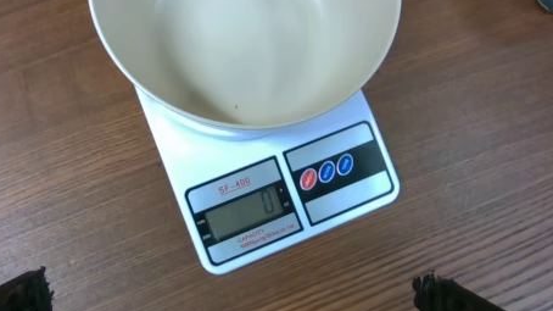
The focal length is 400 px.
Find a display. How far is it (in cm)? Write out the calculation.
Location: (244, 214)
Edges: (209, 227), (278, 199)
Apparent span = sqrt((278 - 209)**2 + (227 - 199)**2) = 74 px
Real span ~ 5.1 cm
Depth = focal length * real span / apparent span = 400 * 5.1 / 74 = 27.6 cm
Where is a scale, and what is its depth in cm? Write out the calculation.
Location: (273, 184)
Edges: (172, 184), (370, 110)
Apparent span = sqrt((370 - 172)**2 + (184 - 110)**2) = 211 px
Real span ~ 15.1 cm
Depth = focal length * real span / apparent span = 400 * 15.1 / 211 = 28.6 cm
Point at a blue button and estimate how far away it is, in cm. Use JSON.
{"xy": [346, 160], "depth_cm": 28.0}
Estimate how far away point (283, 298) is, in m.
0.281
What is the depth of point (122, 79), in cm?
30.0
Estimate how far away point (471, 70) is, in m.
0.323
